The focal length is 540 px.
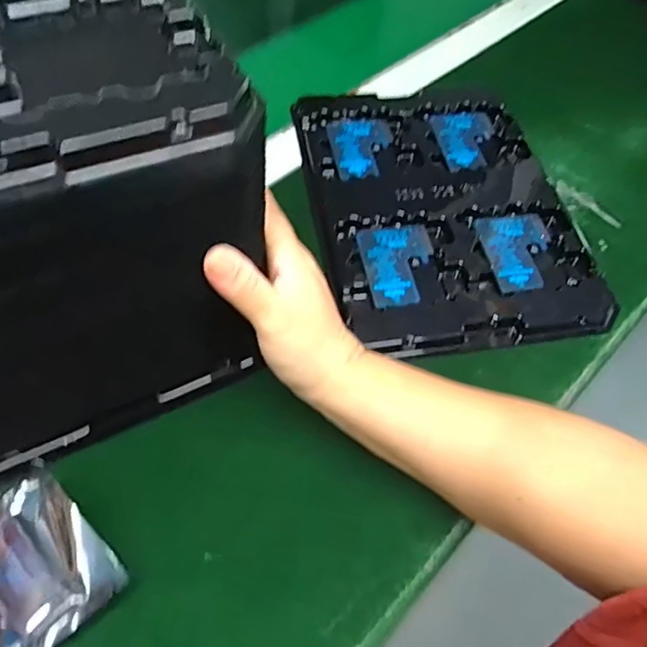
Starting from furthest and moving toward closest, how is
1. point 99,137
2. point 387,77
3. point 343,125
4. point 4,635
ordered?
point 387,77
point 343,125
point 4,635
point 99,137

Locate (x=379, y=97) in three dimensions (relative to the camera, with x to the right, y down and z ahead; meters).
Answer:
(0.056, -0.225, 0.539)

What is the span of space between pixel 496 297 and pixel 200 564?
0.918 ft

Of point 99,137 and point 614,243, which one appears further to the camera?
point 614,243

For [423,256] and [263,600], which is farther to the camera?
[423,256]

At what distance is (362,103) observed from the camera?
1.732 ft

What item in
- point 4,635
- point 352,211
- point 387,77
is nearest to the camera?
point 4,635

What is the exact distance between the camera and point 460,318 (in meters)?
0.402

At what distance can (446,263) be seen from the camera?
1.413ft

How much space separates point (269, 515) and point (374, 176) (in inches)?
11.94

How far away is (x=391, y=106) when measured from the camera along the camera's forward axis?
0.534 metres

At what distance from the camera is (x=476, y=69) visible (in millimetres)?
601

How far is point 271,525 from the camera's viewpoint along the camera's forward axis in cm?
31.8

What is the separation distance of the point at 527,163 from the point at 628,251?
0.384 feet

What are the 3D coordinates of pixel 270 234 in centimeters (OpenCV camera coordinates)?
(-3.0, -5.0, 30.3)

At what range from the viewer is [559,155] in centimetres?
51.8

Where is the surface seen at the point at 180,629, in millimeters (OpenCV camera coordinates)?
(-76, 163, 287)

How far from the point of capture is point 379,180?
18.83 inches

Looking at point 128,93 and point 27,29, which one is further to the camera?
point 27,29

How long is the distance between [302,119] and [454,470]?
14.40 inches

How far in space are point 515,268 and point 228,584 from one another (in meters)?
0.308

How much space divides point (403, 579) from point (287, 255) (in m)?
0.196

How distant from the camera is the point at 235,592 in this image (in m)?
0.298
